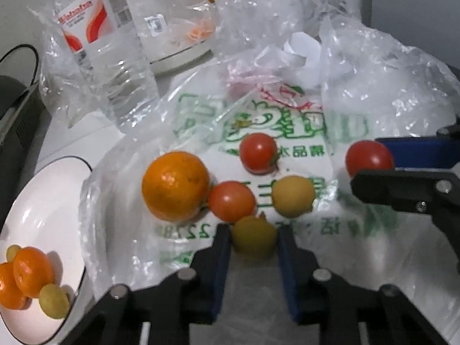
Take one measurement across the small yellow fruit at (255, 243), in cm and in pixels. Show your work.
Real size ~ 2.4 cm
Endpoints: (252, 215), (257, 259)
Size in the image = sqrt((257 - 252)**2 + (259 - 215)**2) = 44 px
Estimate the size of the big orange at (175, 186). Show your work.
Real size ~ 4.3 cm
Endpoints: (166, 221), (186, 151)
Size in the image = sqrt((186 - 166)**2 + (221 - 151)**2) = 73 px
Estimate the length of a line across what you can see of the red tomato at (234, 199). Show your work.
Real size ~ 2.6 cm
Endpoints: (210, 210), (251, 192)
Size in the image = sqrt((251 - 210)**2 + (210 - 192)**2) = 45 px
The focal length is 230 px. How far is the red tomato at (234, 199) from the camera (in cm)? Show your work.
Depth = focal length * real size / size in the image = 230 * 2.6 / 45 = 13.3 cm
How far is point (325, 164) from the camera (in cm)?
16.1
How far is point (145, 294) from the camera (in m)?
0.07
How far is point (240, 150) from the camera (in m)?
0.15
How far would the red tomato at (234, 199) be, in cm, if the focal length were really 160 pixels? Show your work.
Depth = focal length * real size / size in the image = 160 * 2.6 / 45 = 9.2 cm
